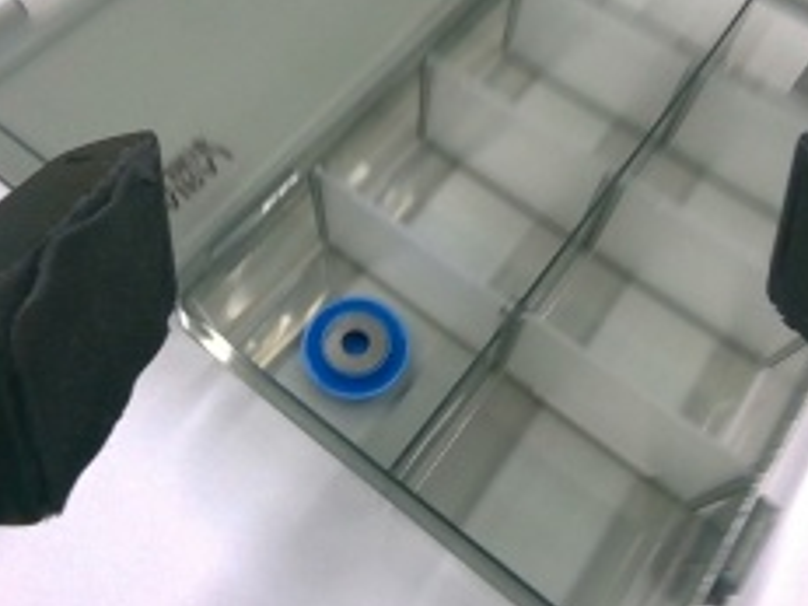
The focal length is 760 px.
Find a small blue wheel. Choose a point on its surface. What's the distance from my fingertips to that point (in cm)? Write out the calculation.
Where the fingertips would meet: at (492, 250), depth ≈ 11.2 cm
Small blue wheel: at (355, 334), depth ≈ 21.1 cm
Forward = object depth - fingertip depth = 21.1 - 11.2 = 9.9 cm
Right of the fingertips ≈ -2.9 cm
Down from the fingertips ≈ 2.9 cm
Straight-line distance = √(forward² + right² + down²) = √(9.9² + (-2.9)² + 2.9²) = 10.7 cm
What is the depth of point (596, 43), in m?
0.238
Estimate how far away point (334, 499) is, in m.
0.195
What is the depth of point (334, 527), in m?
0.192
